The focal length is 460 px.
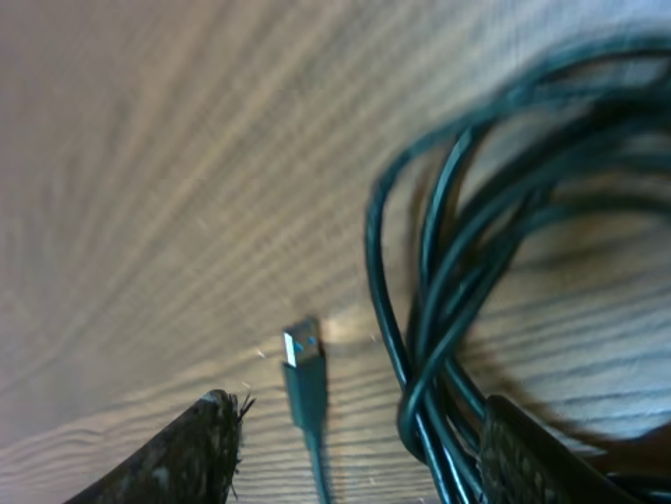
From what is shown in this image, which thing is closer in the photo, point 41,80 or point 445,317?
point 445,317

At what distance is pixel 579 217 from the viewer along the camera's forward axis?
0.117m

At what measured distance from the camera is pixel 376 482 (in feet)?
0.566

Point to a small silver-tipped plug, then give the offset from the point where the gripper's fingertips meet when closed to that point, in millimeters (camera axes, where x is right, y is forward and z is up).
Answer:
[304,367], offset (-18, 75, -8)

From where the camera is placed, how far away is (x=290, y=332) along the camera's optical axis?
0.175 metres

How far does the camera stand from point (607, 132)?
10.9 centimetres

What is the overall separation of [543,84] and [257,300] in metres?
0.128

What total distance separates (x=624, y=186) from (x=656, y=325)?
0.037 meters

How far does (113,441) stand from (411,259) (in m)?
0.226

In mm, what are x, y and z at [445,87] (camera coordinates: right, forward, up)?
(32, 129, 48)

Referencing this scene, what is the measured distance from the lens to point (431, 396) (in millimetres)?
141

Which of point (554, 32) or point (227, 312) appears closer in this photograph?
point (554, 32)

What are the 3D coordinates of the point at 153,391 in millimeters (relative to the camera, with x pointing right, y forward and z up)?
(-93, 239, -71)

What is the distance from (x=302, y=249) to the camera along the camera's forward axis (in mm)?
169

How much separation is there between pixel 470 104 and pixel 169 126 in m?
0.126

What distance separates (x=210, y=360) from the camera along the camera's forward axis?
21.0 centimetres

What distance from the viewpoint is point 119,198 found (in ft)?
0.724

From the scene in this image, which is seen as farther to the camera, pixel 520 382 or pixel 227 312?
pixel 227 312
